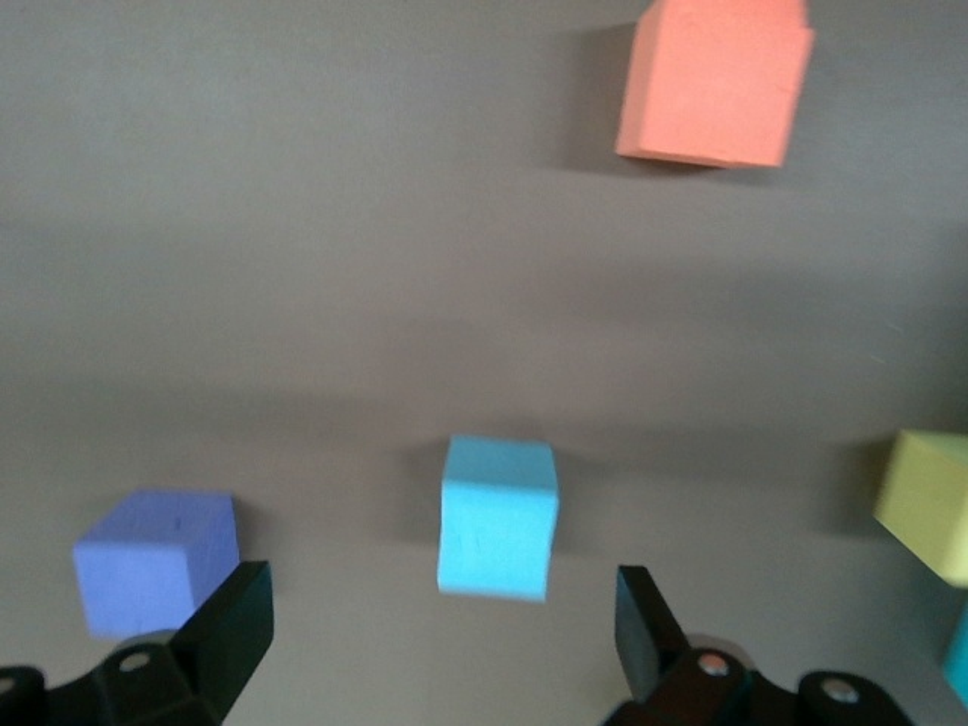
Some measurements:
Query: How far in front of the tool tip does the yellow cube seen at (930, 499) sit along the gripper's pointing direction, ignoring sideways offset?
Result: 14.6 centimetres
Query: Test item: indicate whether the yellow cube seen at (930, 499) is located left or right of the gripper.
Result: right
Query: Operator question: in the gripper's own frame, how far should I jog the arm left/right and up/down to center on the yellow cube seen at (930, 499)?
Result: right 25.3 centimetres; down 3.1 centimetres
